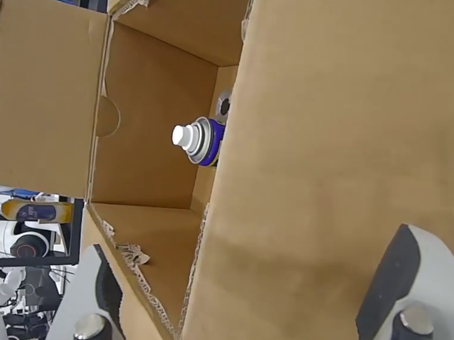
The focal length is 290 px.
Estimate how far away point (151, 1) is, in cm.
24.7
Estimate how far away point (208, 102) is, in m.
0.435
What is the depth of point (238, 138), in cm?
13.2
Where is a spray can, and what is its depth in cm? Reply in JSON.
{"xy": [201, 137], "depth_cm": 25.3}
